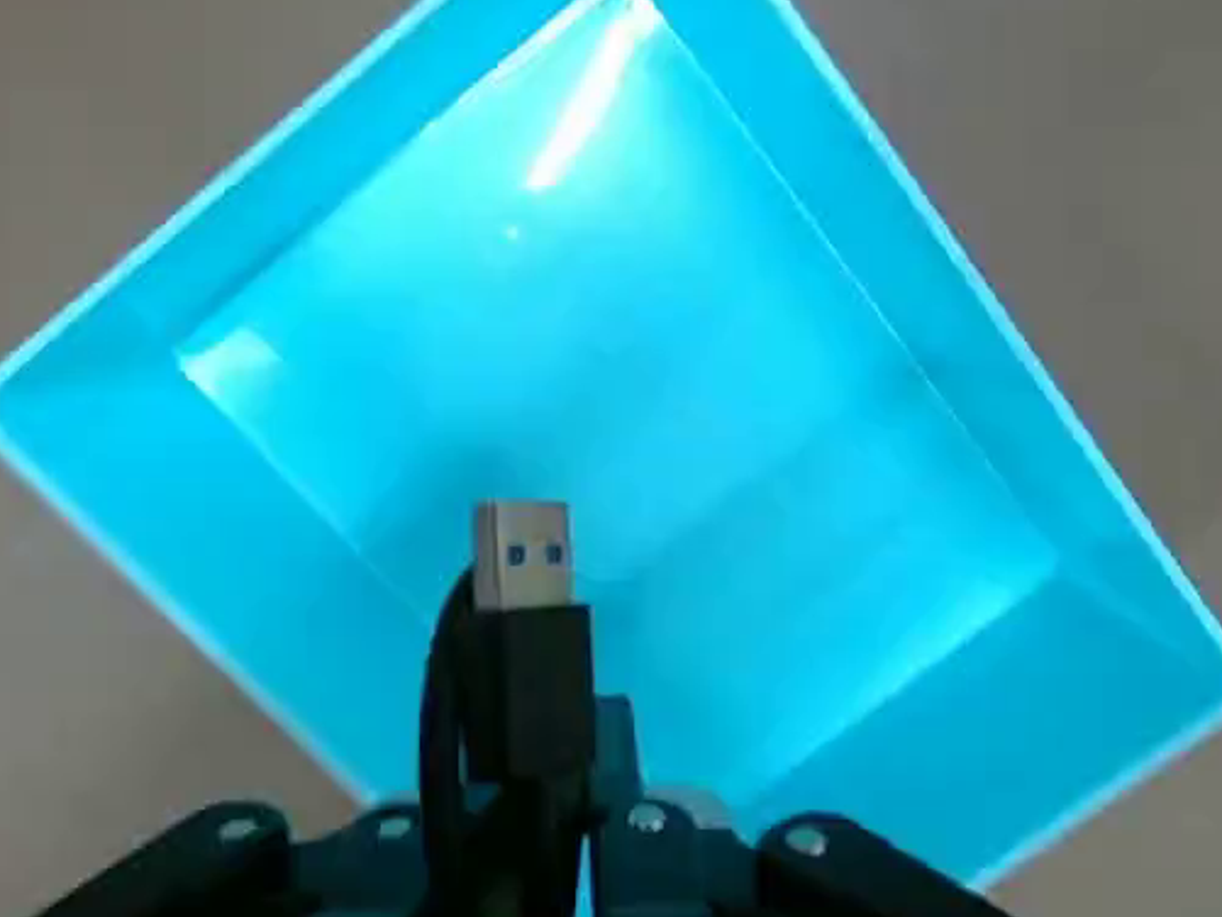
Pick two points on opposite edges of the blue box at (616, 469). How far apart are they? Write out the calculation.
Physical size ≈ 32.5 cm
Edges: (300, 105), (975, 882)
Size in pixels = √((975 − 300)² + (882 − 105)²) = 1029 px
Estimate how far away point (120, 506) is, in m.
0.28
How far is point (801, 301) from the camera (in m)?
0.36
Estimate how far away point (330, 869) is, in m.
0.10
